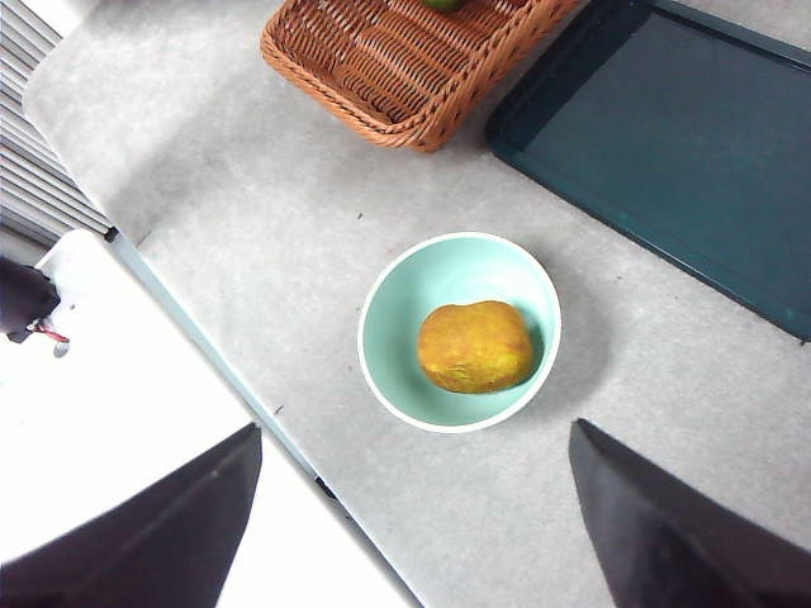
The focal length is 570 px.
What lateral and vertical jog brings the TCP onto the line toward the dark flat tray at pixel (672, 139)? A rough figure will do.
17 centimetres to the right / 4 centimetres up
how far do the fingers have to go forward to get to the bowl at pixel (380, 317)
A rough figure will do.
Around 22 centimetres
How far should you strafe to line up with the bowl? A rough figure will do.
2 centimetres to the left
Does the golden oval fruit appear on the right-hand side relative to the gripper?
Yes
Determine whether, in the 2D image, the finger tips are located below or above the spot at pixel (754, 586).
Above
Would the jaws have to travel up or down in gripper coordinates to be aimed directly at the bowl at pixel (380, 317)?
Down
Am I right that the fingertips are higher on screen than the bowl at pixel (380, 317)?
No
